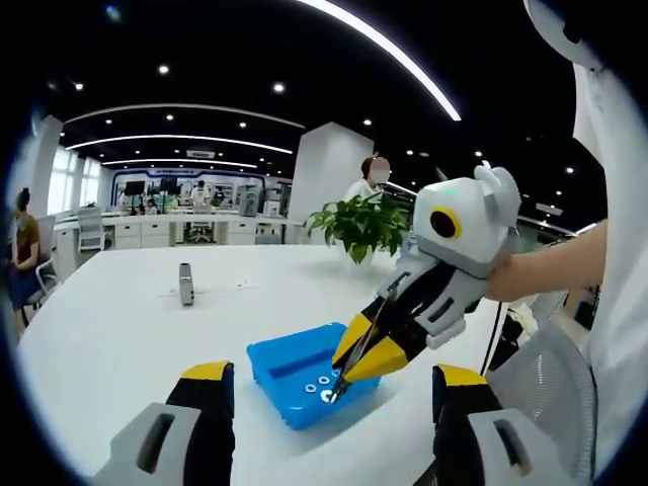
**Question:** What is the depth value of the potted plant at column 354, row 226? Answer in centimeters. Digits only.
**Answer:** 75.0

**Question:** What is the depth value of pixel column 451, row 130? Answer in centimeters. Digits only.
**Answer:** 239.5

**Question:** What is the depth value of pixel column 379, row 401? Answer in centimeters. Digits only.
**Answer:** 24.3

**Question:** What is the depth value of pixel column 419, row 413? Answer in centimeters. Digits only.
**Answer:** 21.8

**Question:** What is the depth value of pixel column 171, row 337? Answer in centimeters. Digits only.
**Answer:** 27.4

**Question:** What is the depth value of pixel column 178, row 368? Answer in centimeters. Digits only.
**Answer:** 21.9

